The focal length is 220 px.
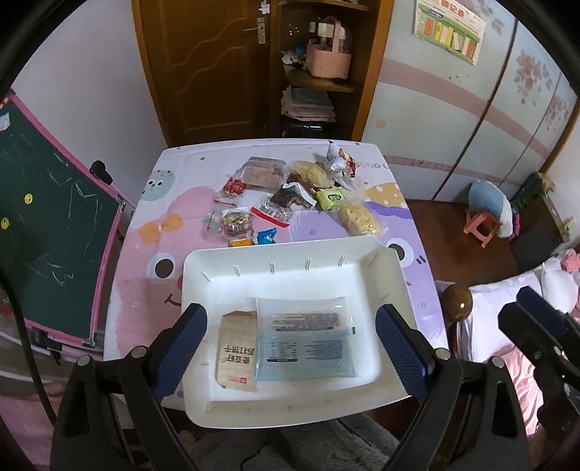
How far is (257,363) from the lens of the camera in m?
0.29

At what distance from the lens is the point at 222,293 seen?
14.01 inches

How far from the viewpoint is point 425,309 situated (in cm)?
34.9

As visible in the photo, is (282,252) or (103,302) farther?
(103,302)

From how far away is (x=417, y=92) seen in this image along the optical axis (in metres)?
0.69

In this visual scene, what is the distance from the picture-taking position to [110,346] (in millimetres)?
287

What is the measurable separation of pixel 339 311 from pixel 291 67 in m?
1.18

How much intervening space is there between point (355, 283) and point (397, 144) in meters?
0.96

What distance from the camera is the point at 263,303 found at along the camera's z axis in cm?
34.3

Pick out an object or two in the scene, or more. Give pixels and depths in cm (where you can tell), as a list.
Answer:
- loose snacks [290, 192]: 44.3 cm
- yellow noodle pack [361, 219]: 40.8 cm
- tan cracker packet [237, 350]: 29.9 cm
- wooden door [203, 69]: 101.7 cm
- chalkboard [47, 225]
- pale blue packet [306, 339]: 29.9 cm

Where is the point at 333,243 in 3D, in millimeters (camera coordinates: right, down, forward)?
(67, -4, 325)

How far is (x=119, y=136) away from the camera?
0.86 meters

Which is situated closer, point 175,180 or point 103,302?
point 175,180

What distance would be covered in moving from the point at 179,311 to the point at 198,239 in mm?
143

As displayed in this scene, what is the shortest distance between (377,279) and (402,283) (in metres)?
0.07

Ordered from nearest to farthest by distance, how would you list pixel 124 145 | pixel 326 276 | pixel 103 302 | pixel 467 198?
1. pixel 326 276
2. pixel 103 302
3. pixel 124 145
4. pixel 467 198

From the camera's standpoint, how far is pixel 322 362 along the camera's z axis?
0.933 feet

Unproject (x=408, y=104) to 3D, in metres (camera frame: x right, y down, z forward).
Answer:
(0.550, -0.647, 0.763)
